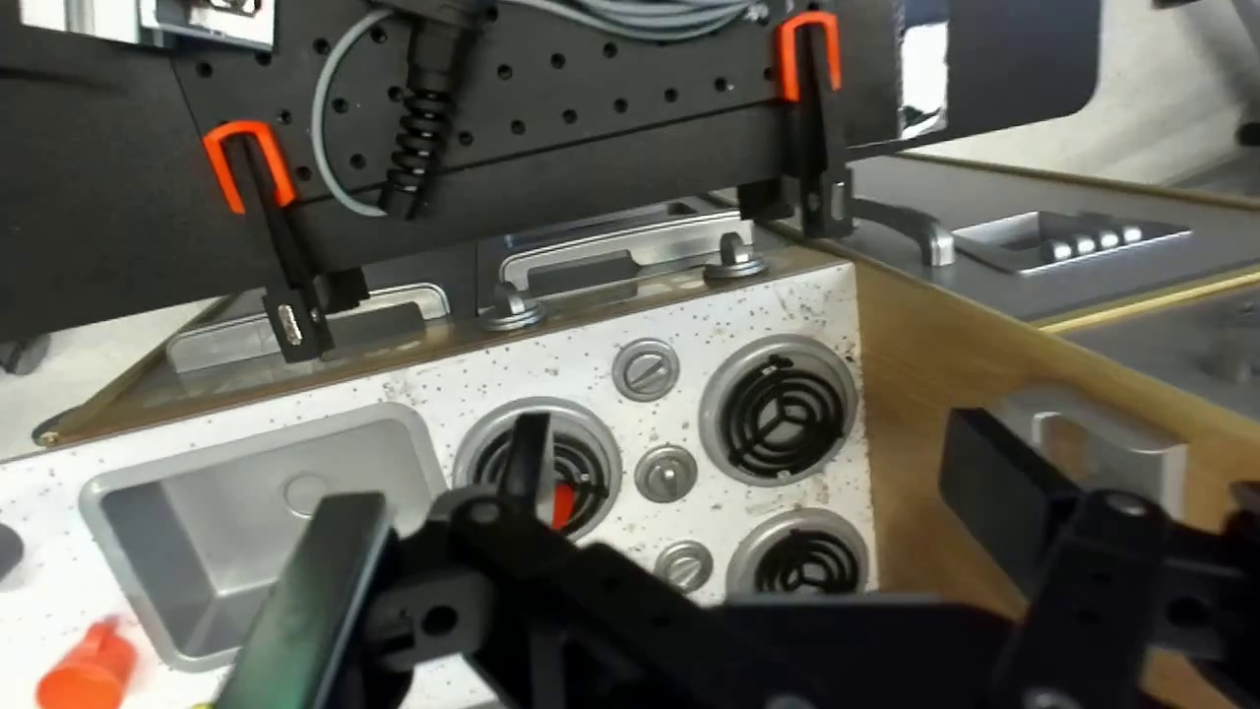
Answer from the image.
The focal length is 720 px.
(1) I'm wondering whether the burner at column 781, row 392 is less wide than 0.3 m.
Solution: yes
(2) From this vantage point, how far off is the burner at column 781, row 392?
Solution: I'd estimate 21.8 in.
